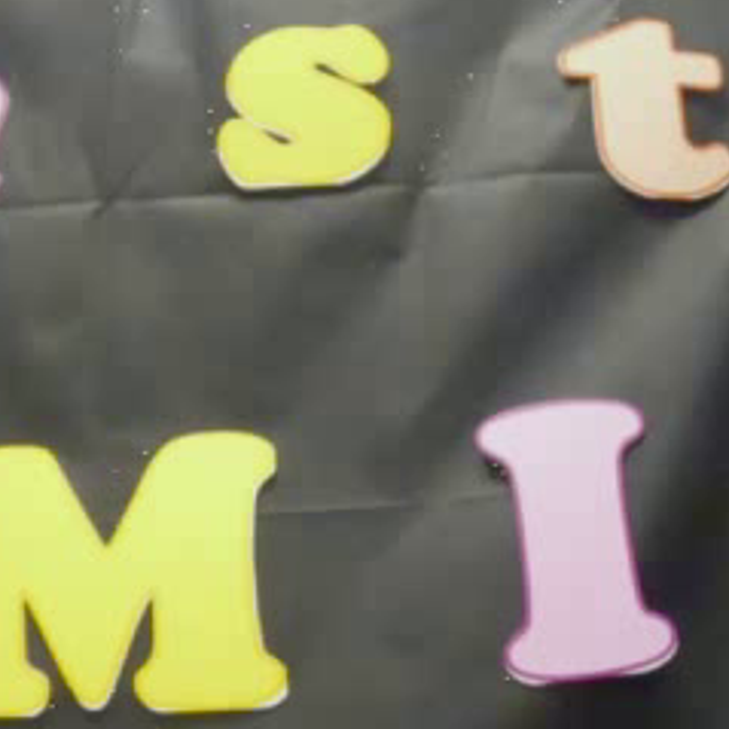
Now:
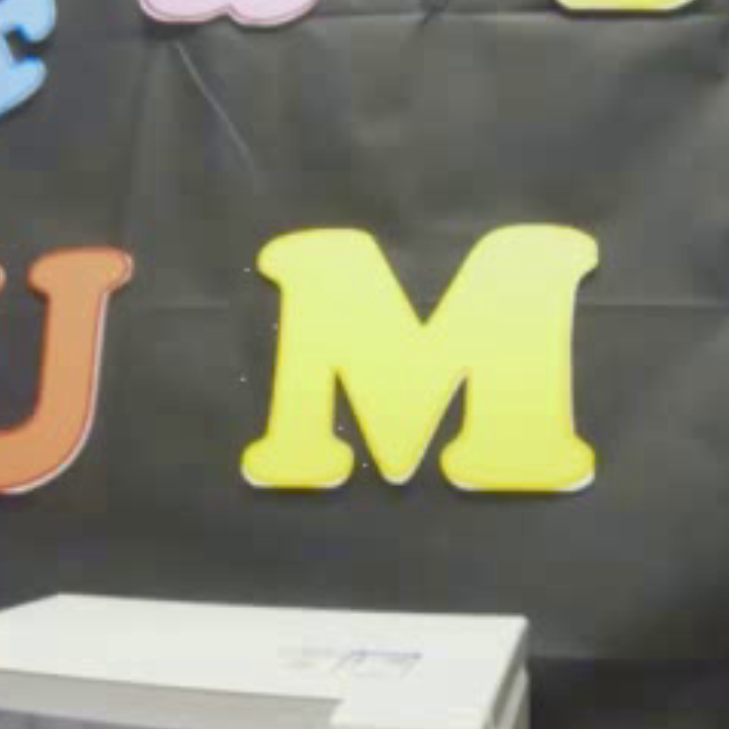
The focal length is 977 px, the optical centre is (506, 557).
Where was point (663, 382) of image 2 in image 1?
[349, 590]
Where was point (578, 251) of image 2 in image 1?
[255, 458]
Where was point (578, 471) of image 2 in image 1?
[270, 687]
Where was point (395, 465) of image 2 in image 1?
[90, 691]
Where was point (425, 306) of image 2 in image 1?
[107, 525]
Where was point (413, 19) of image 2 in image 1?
[88, 209]
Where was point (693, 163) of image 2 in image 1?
[370, 351]
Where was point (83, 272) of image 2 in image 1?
out of view
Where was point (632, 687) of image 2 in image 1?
out of view
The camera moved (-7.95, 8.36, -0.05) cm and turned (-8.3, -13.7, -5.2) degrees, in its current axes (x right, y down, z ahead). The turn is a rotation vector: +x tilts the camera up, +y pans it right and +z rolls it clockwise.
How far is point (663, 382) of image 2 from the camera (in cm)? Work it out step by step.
Same point in image 1: (349, 590)
Lens distortion: too large to triangulate
Depth ≈ 93.2 cm
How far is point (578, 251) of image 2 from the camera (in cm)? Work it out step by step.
Same point in image 1: (255, 458)
Lens distortion: too large to triangulate
Depth ≈ 94.4 cm
